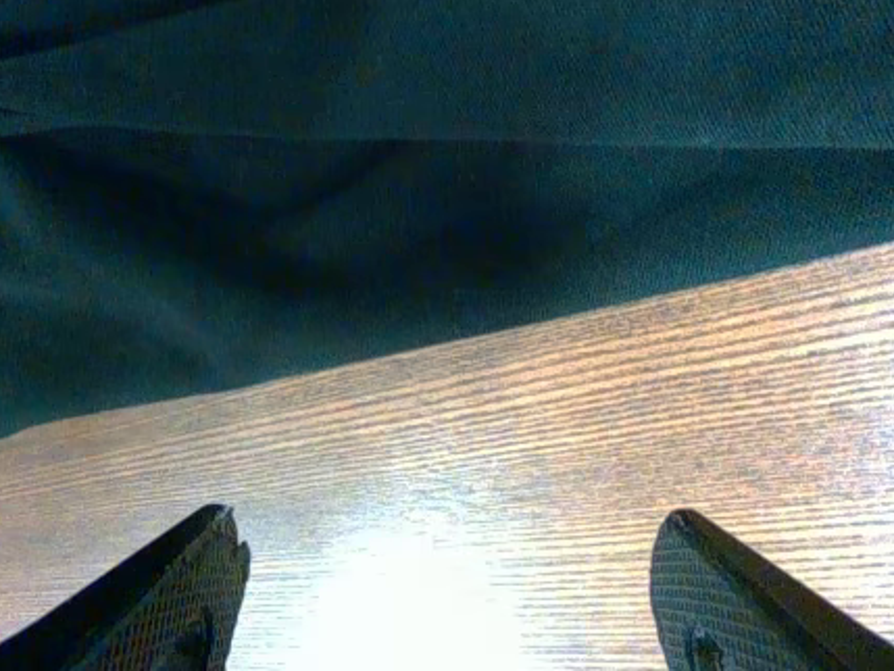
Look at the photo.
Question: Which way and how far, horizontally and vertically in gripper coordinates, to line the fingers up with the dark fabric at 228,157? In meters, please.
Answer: left by 0.065 m / up by 0.025 m

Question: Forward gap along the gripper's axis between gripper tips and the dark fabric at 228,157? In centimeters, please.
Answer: 12.4 cm

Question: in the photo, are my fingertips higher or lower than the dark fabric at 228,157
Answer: lower

